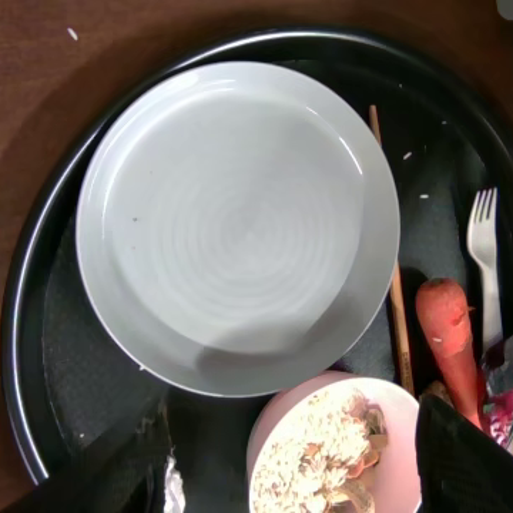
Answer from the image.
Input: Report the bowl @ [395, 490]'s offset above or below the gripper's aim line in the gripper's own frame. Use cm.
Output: 19.7 centimeters down
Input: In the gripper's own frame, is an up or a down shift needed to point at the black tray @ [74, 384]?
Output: down
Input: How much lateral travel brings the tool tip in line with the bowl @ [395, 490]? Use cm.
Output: 6.5 centimeters right
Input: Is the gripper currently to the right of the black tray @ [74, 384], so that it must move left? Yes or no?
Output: yes
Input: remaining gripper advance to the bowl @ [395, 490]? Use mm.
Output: 132 millimeters
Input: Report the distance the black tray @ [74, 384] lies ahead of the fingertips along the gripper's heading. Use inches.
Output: 4.9 inches
